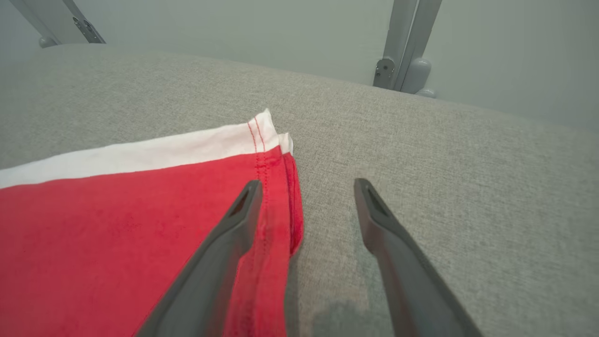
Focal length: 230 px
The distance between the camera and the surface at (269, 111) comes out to 0.18 m.
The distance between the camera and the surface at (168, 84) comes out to 0.21 m.
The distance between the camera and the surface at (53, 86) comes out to 0.24 m.
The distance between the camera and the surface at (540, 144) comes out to 0.14 m.
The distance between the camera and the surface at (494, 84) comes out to 0.38 m.
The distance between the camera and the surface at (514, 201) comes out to 0.12 m.
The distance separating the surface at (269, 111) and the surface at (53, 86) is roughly 0.26 m.
